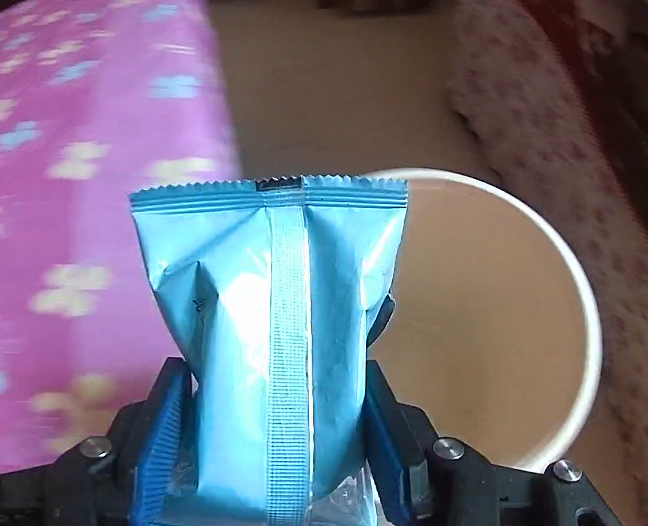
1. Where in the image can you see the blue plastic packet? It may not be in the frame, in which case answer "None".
column 273, row 295
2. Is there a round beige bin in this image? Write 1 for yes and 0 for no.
1
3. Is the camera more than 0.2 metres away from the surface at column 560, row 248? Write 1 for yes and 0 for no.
1
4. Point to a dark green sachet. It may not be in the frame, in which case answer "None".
None
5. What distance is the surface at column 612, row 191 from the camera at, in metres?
0.460
